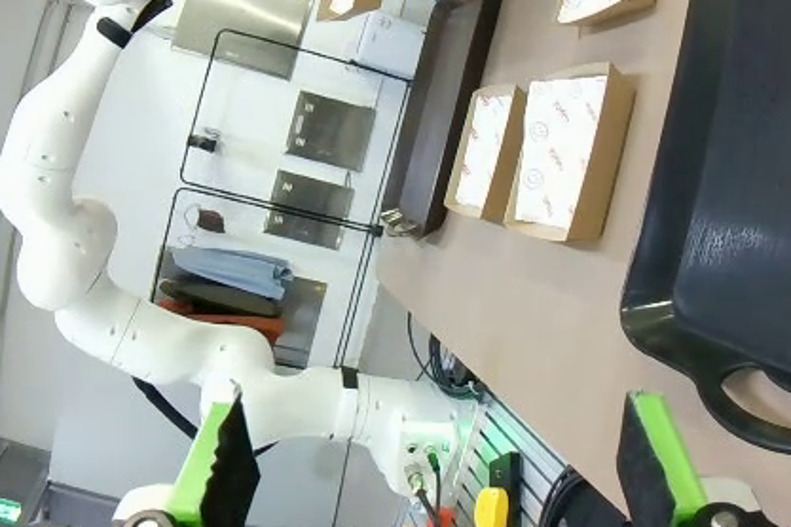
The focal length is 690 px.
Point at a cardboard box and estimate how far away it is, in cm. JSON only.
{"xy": [486, 158], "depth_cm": 75.0}
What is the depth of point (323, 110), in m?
4.168
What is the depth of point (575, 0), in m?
0.606
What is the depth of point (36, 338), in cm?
376.9
